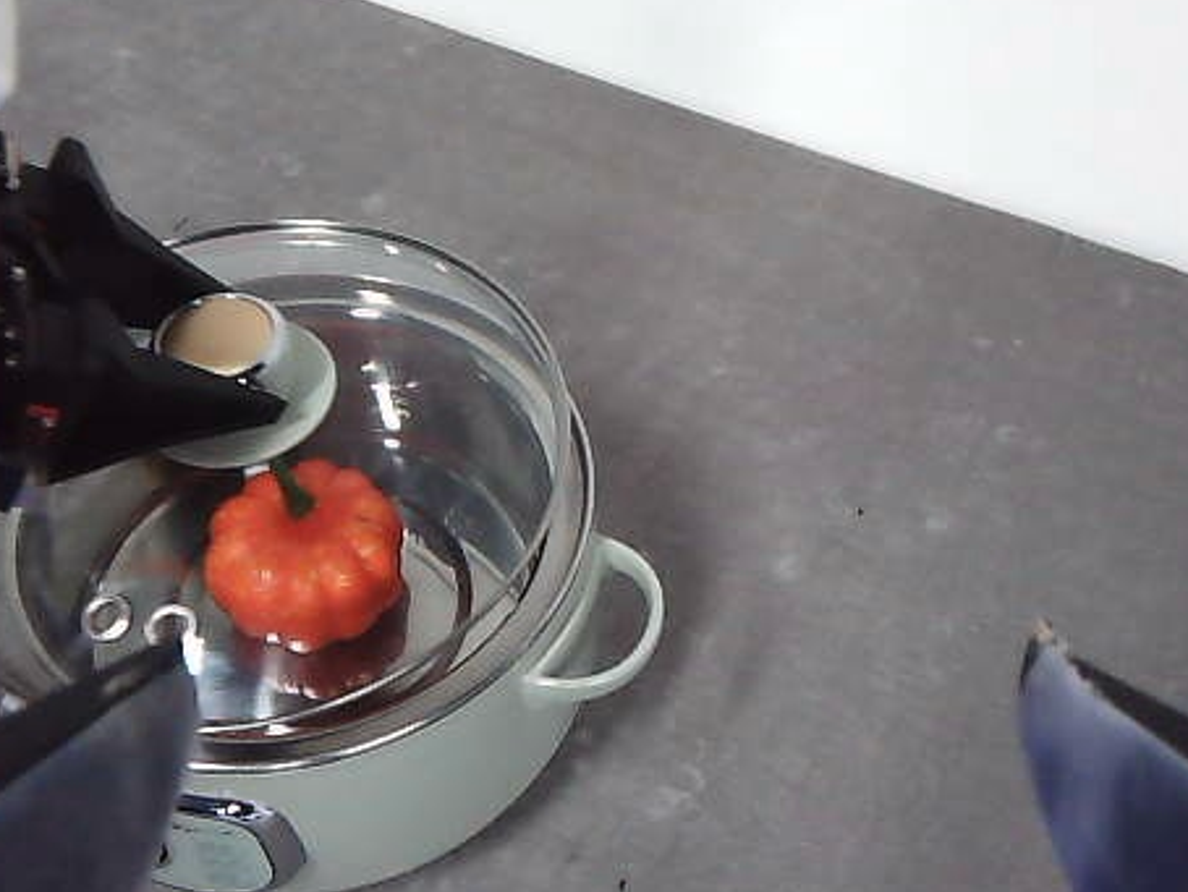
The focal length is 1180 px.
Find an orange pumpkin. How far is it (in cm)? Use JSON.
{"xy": [304, 553], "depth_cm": 47.5}
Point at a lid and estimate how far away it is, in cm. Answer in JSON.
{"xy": [438, 377], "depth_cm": 51.7}
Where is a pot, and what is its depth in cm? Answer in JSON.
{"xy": [464, 788], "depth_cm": 44.8}
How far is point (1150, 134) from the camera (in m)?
0.732
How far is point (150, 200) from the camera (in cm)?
75.2
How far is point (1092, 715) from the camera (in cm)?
11.3
